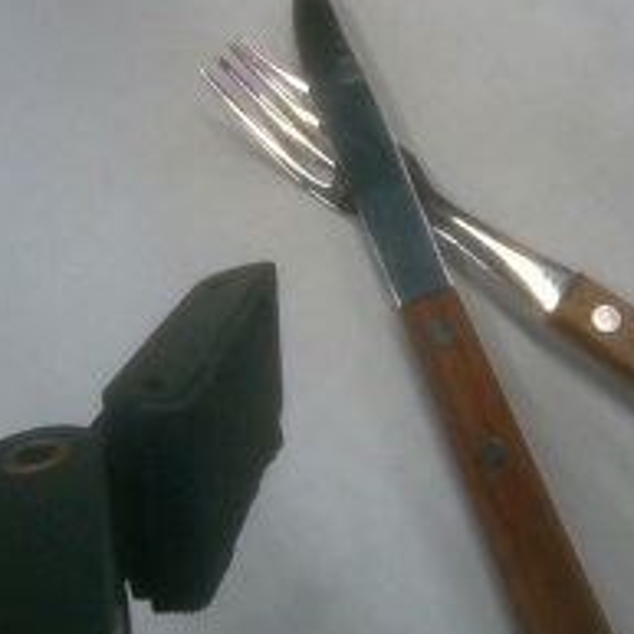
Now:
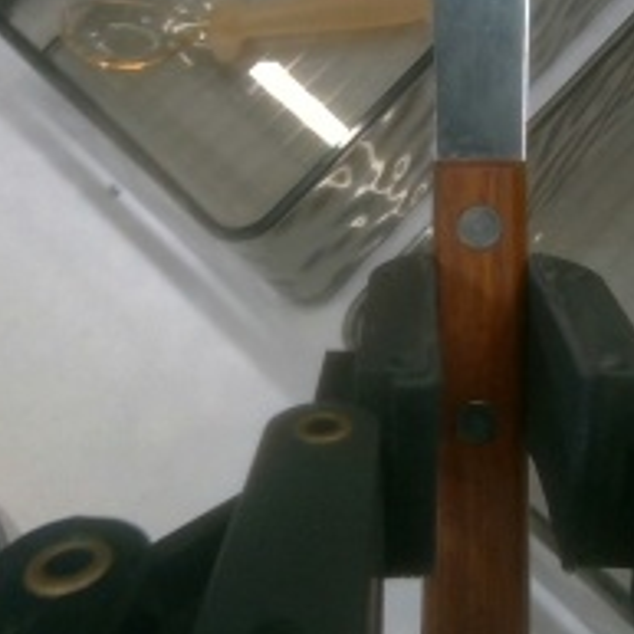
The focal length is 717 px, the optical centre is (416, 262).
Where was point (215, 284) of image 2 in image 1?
out of view
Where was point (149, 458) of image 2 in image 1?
[610, 133]
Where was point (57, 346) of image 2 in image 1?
[497, 8]
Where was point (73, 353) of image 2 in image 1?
[517, 16]
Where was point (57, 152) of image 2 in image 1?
out of view
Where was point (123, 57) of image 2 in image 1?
out of view
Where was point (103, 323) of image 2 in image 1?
out of view
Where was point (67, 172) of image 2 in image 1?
out of view
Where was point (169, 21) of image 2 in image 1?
out of view
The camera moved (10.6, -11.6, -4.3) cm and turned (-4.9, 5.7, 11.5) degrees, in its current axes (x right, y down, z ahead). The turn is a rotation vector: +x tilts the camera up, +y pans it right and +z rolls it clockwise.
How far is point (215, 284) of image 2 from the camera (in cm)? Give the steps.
Match in image 1: out of view, so can't triangulate
Depth ≈ 23.8 cm
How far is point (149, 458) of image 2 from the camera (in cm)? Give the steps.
Match in image 1: (610, 133)
Lens distortion: small
Without the rotation = (610, 133) rotated by (4.9, -5.7, -11.5) degrees = (503, 43)
Disparity in y = 43 − 458 = -415 px
Pixels from centre = 43 − 262 = -219 px
Depth = (focal length × move down − pixels from centre × move ahead) ÷ disparity = (717 × (-11.6) − (-219) × (-4.3)) ÷ (-415) = (-8317.2 − 941.7) ÷ (-415) = -9258.9 ÷ (-415) = 22.3 cm
